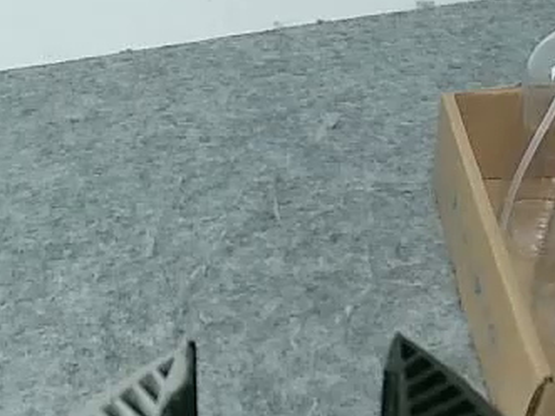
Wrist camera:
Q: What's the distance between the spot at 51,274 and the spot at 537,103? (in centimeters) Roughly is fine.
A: around 21 centimeters
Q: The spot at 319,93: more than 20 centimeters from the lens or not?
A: yes
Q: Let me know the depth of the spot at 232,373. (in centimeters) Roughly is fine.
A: around 29 centimeters
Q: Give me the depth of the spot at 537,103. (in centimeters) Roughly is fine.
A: around 29 centimeters
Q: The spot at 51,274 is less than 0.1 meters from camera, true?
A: no
